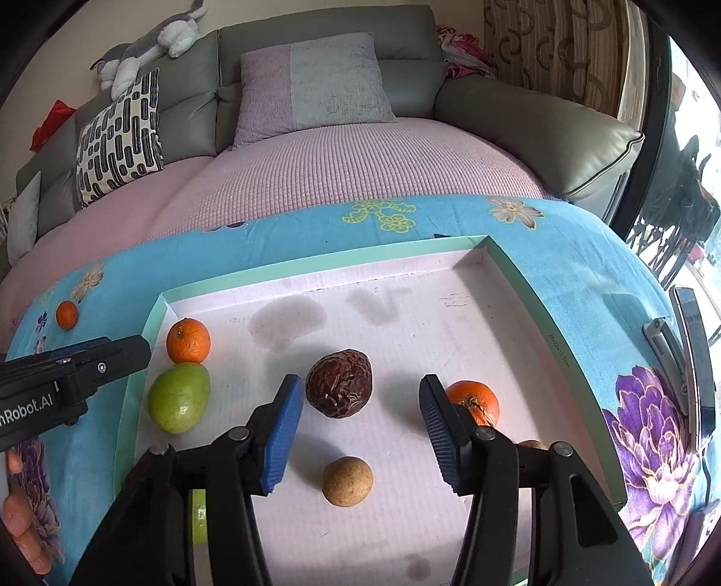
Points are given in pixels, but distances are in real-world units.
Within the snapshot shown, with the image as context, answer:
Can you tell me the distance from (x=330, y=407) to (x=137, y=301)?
244 mm

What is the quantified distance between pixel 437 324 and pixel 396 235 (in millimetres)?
107

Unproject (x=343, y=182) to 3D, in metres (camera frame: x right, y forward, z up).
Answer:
(-0.021, 0.347, 0.174)

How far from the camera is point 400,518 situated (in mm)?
109

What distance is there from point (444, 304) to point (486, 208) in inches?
6.54

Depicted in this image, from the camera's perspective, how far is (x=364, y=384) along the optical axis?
0.13 m

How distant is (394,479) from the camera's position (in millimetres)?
123

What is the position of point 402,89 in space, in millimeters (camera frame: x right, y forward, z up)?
(128, 616, 652)

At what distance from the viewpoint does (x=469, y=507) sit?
0.11m

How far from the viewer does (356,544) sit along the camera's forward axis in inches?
3.98

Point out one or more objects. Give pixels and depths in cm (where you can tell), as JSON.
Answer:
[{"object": "dark wrinkled fruit", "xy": [339, 384], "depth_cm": 12.9}, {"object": "tan ball", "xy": [347, 481], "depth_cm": 10.6}, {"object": "green-rimmed white tray", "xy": [324, 266], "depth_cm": 20.3}, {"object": "green pear", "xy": [180, 396], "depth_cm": 12.7}, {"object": "metal clip", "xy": [667, 347]}]

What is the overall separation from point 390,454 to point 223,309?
0.17 m

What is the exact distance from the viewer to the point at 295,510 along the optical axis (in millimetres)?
113

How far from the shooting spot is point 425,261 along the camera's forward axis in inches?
8.42

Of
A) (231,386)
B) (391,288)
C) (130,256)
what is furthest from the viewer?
(130,256)

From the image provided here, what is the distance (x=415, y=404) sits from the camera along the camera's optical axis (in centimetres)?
15.0

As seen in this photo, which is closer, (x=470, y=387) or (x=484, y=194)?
(x=470, y=387)

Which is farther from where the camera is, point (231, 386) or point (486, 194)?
point (486, 194)
